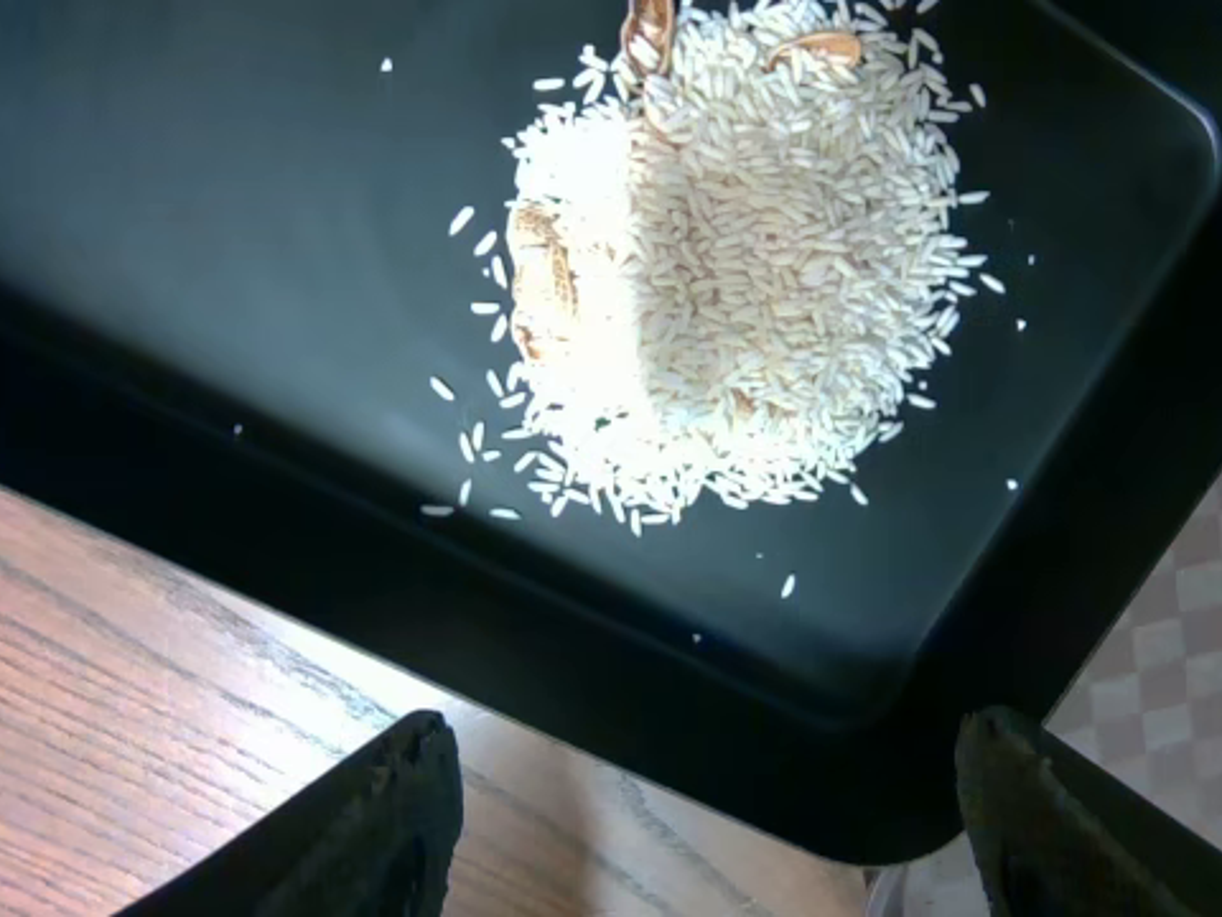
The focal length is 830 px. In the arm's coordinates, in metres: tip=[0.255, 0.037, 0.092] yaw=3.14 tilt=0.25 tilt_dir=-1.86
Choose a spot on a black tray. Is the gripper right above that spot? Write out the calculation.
Black tray: at (179, 189)
Going straight down, the gripper lands at: (668, 512)
Gap right in the picture ≈ -0.103 m
Gap up in the picture ≈ 0.071 m
Picture right, in the arm's axes = (cos(yaw), sin(yaw)) = (cos(3.14), sin(3.14)) = (-1.000, 0.002)
Picture up, in the arm's axes = (-sin(yaw), cos(yaw)) = (-0.002, -1.000)
Move = gap right × picture right + gap up × picture up = -0.103 × (-1.000, 0.002) + 0.071 × (-0.002, -1.000) = (0.103, -0.071) m
New position = tip + move = (0.255, 0.037) + (0.103, -0.071) = (0.358, -0.034) m
Distance to move = √(0.103² + (-0.071)²) = 0.125 m
Lined up (within 0.02 m)? 0.125 ≥ 0.02, so no
